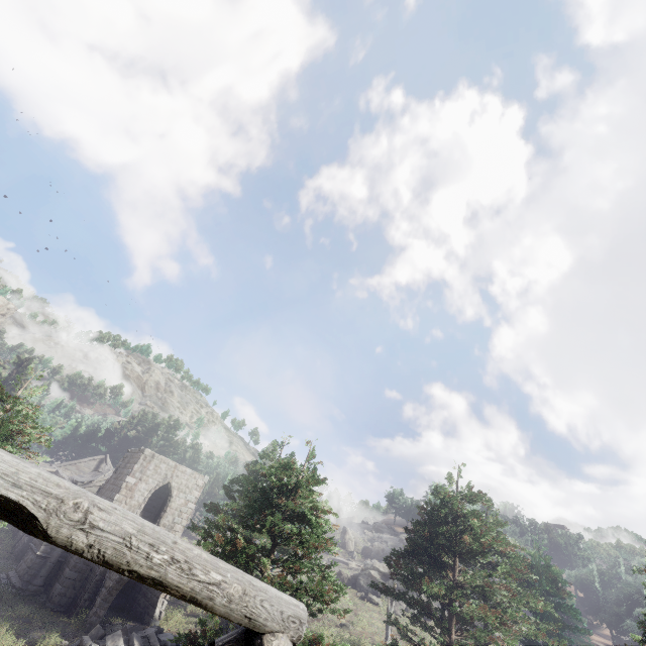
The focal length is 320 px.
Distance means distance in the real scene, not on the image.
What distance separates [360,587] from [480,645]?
27932 millimetres

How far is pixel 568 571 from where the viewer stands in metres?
56.6

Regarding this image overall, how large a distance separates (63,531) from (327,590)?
31.0 feet

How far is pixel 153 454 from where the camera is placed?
2553 cm

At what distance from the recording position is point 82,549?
294 cm

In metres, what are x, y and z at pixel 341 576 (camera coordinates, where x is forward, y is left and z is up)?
(41.19, -2.38, -32.37)

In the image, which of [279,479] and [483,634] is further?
[483,634]

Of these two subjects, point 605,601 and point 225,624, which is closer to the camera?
point 225,624

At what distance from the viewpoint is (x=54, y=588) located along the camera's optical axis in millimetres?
20281

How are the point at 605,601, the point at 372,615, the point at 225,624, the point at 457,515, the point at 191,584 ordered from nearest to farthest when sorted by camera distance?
the point at 191,584 → the point at 457,515 → the point at 225,624 → the point at 372,615 → the point at 605,601

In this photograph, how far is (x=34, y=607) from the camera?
19.1 metres

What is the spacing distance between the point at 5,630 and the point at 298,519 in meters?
16.5

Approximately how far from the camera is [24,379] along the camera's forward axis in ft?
142

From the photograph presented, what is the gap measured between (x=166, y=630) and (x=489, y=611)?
1787 cm

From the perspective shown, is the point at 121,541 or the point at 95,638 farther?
the point at 95,638

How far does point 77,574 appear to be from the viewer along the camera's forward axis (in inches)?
814

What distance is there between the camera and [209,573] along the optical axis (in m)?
3.48

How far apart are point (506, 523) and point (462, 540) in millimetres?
7575

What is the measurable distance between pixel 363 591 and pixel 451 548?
32.1 meters

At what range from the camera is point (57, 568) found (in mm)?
22031

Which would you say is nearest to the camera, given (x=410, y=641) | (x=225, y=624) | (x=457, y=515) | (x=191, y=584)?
(x=191, y=584)

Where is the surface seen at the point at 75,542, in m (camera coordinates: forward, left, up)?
(2.91, 2.23, -1.98)

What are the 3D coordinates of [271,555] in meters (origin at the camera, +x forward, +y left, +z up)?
(10.83, 1.74, -7.80)
